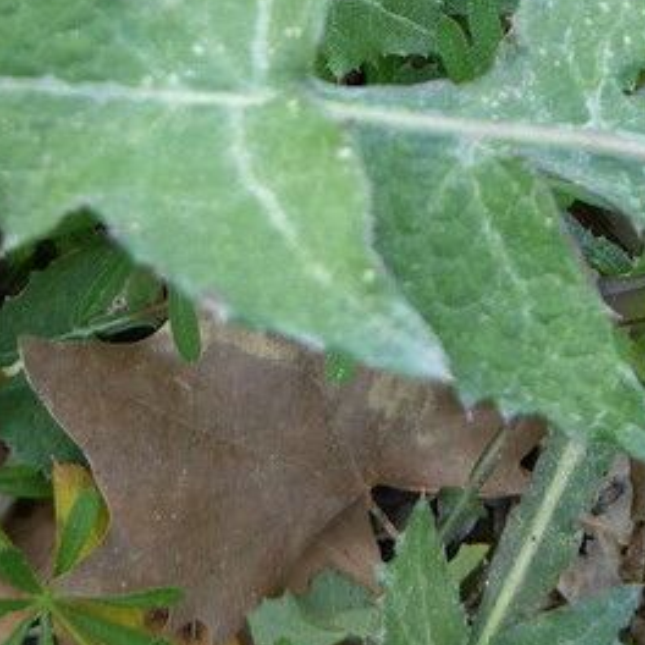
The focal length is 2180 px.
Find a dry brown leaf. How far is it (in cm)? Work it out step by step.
Position in the image: (243, 458)
Endpoints: (91, 462), (531, 443)
Size in the image = √((531 − 91)² + (462 − 443)²) = 440 px
Real size ≈ 8.4 cm
Distance = focal length × real size / size in the image = 2180 × 8.4 / 440 = 41.6 cm
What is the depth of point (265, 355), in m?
0.424
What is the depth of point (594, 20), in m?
0.354
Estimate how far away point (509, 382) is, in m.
0.318
